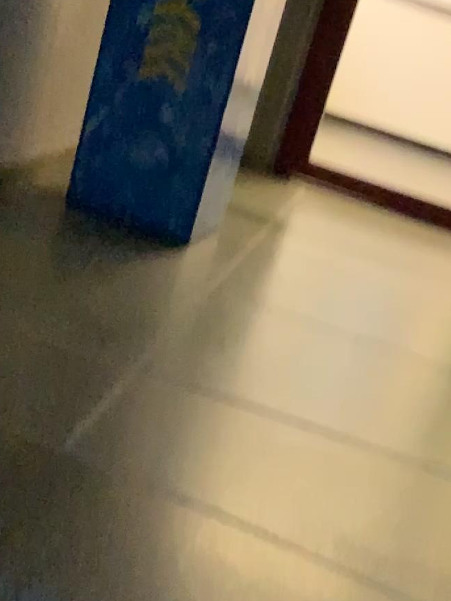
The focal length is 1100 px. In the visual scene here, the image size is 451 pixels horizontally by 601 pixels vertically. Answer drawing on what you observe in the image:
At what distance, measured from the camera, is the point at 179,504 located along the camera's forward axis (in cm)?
158

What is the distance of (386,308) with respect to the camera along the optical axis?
300cm

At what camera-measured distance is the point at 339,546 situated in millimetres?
1589

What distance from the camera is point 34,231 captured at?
2731 millimetres

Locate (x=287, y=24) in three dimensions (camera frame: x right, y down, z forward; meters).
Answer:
(0.25, -1.08, 4.45)

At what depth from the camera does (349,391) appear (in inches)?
88.9

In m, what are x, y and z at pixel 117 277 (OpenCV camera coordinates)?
(-0.25, -0.05, 2.58)

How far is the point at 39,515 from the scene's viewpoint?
144cm

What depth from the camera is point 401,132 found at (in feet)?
14.9

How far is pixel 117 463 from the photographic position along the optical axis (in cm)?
165

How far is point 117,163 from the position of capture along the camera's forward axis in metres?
3.02

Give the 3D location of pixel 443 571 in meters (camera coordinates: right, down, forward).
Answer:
(0.32, 0.40, 1.60)
